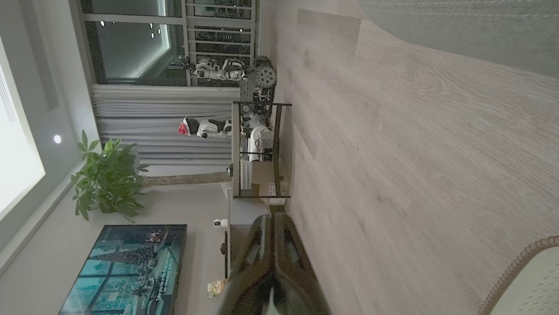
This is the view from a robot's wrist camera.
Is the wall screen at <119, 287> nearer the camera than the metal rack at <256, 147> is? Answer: Yes.
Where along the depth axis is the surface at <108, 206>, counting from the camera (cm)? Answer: Around 316.9 centimeters.
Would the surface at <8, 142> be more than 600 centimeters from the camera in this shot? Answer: No.
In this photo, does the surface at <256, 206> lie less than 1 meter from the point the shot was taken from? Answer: No.
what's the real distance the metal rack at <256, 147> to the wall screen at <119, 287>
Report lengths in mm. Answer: Around 1691 millimeters.
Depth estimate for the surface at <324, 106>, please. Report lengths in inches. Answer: Around 66.7 inches.
